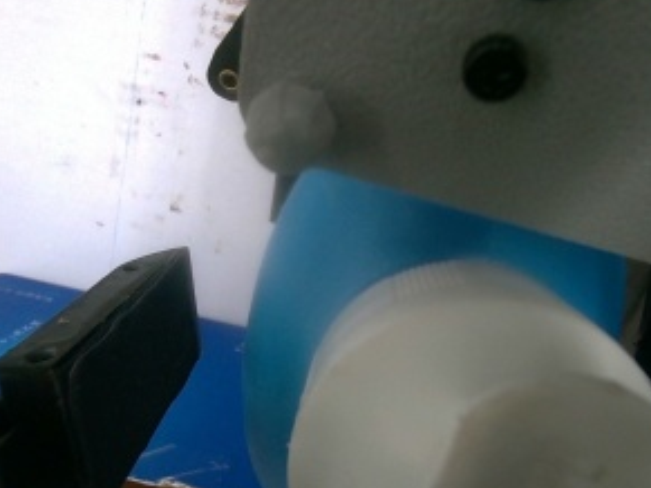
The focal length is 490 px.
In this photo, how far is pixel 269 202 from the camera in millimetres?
352

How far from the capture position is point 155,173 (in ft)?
1.17

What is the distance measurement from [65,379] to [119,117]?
322mm

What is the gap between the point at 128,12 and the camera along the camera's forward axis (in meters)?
0.33

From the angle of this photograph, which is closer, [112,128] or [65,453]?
[65,453]

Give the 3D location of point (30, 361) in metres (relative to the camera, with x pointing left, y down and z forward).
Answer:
(0.037, 0.015, 0.065)

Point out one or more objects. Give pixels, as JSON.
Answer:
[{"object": "blue bottle", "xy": [363, 245]}]

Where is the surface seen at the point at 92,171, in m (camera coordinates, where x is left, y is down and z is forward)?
(0.165, -0.052, 0.361)

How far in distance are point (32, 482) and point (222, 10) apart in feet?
1.04

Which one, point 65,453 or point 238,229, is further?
point 238,229

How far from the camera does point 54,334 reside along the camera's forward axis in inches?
2.80

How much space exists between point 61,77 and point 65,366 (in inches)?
13.52

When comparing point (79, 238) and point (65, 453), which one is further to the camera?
point (79, 238)

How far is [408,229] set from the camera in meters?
0.08

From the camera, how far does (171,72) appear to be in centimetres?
33.7

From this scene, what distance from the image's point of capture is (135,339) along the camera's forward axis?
0.265ft

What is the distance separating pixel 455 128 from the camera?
1.97 inches

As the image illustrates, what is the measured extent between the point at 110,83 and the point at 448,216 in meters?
0.33
